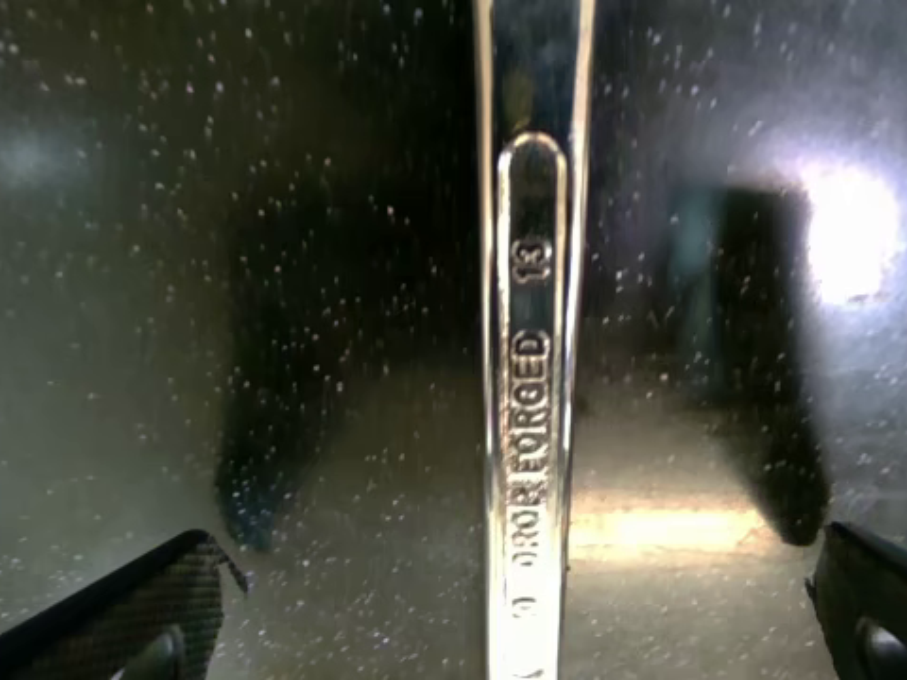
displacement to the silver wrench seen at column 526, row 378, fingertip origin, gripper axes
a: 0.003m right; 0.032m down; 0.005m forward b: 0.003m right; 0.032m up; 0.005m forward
b: 0.003m right; 0.032m up; 0.005m forward
